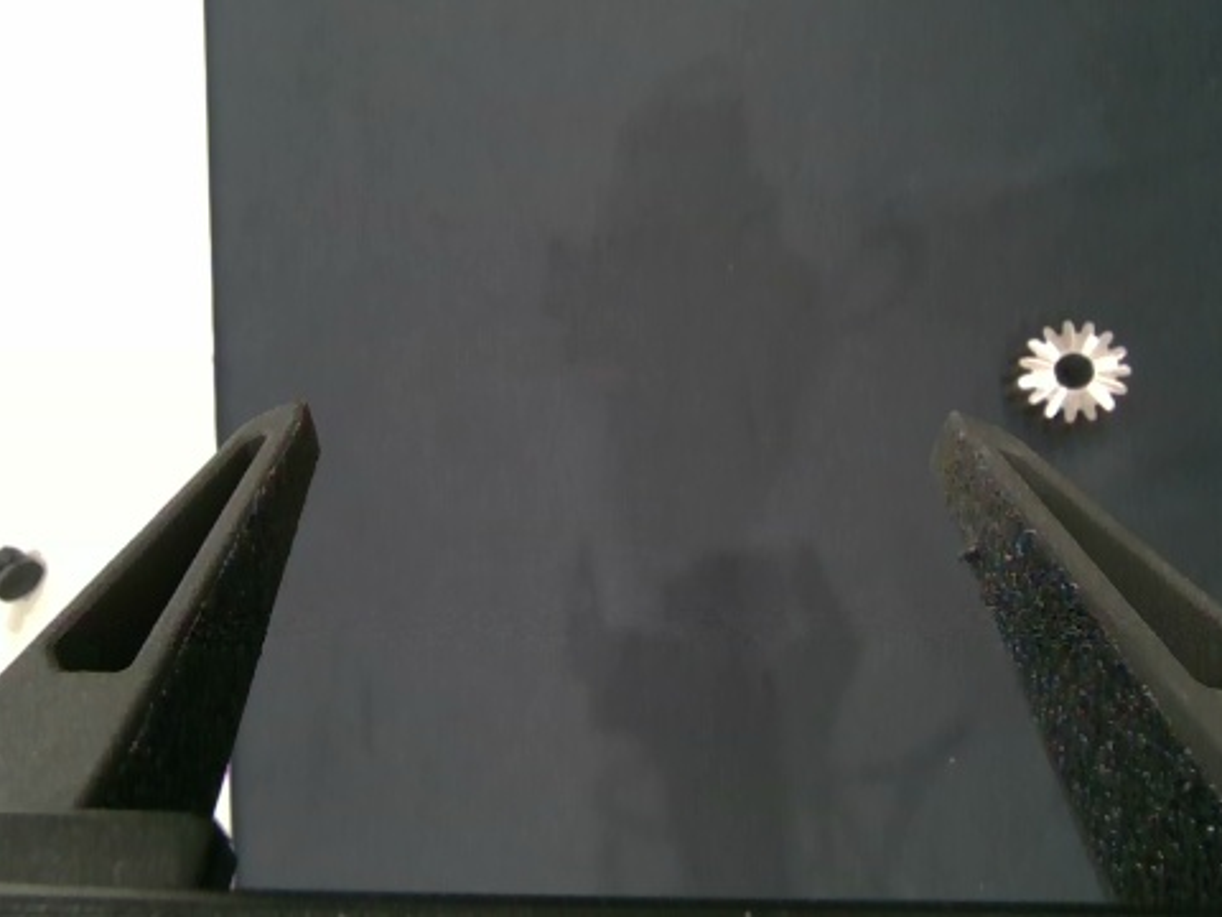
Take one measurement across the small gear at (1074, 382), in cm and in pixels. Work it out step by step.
Physical span ≈ 4.1 cm
Edge pixels: (1074, 324), (1074, 421)
Span in the image = 421 - 324 = 97 px
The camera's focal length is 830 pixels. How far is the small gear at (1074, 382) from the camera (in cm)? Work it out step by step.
Distance from the camera = focal length * physical span / span in the image = 830 * 4.1 / 97 = 35.1 cm
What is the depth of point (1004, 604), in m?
0.11
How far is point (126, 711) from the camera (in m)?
0.07
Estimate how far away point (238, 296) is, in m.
0.46
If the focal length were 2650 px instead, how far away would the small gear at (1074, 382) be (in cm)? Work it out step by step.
Distance from the camera = focal length * physical span / span in the image = 2650 * 4.1 / 97 = 112.0 cm
